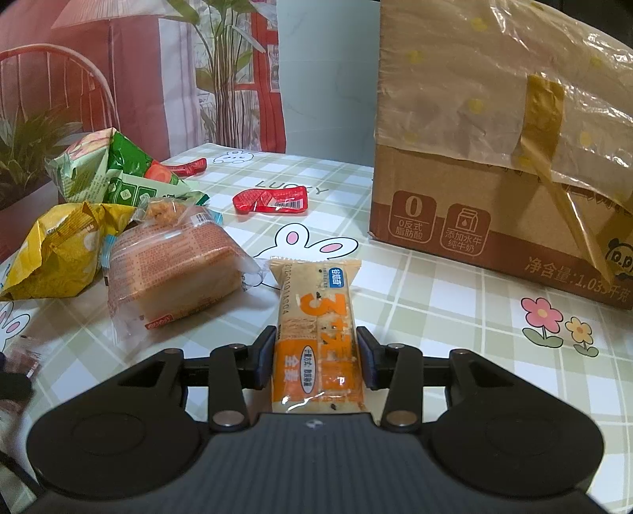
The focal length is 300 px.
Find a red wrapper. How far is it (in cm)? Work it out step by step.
Position in the image: (291, 200)
Edges: (233, 203), (307, 199)
Apparent size = √((307 - 233)² + (203 - 199)²) = 74 px
Actual size ≈ 7.8 cm
Depth = focal length · actual size / apparent size = 300 · 7.8 / 74 = 31.6 cm
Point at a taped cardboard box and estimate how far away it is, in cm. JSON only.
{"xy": [504, 125], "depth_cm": 15.2}
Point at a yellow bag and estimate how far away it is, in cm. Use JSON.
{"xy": [78, 227], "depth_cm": 15.9}
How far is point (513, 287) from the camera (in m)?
0.199
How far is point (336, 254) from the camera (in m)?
0.242
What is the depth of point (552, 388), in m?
0.124
